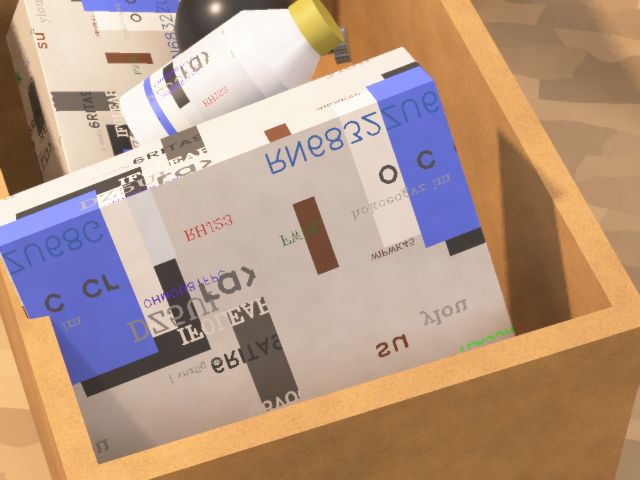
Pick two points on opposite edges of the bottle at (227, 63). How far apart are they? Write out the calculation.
Real span ≈ 11.6 cm
Edges: (120, 105), (335, 23)
Span in the image = sqrt((335 - 120)^2 + (105 - 23)^2) = 230 px
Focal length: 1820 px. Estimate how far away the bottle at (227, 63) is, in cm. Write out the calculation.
Depth = focal length * real span / span in the image = 1820 * 11.6 / 230 = 91.8 cm
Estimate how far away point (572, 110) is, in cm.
108.7
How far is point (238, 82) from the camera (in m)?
0.892
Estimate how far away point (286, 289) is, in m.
0.807
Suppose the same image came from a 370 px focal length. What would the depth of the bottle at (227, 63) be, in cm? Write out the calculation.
Depth = focal length * real span / span in the image = 370 * 11.6 / 230 = 18.7 cm
